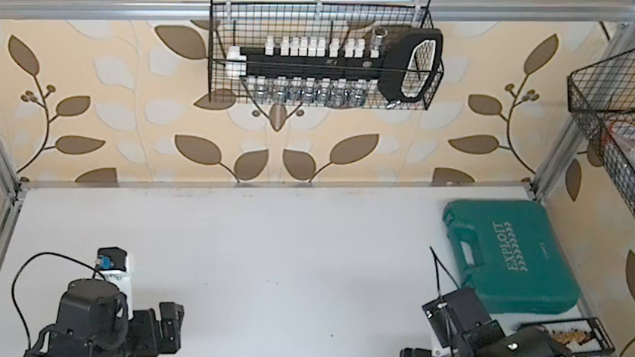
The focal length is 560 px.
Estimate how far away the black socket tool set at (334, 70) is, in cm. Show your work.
Endpoints: (334, 37), (334, 104)
Real span ≈ 10.7 cm
Span in the image = 104 - 37 = 67 px
Distance = focal length * real span / span in the image = 560 * 10.7 / 67 = 89.4 cm
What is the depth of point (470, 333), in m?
0.646
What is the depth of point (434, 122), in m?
1.138
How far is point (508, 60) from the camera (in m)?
1.028
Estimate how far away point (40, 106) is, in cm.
111.3
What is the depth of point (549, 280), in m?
1.019
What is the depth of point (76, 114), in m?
1.128
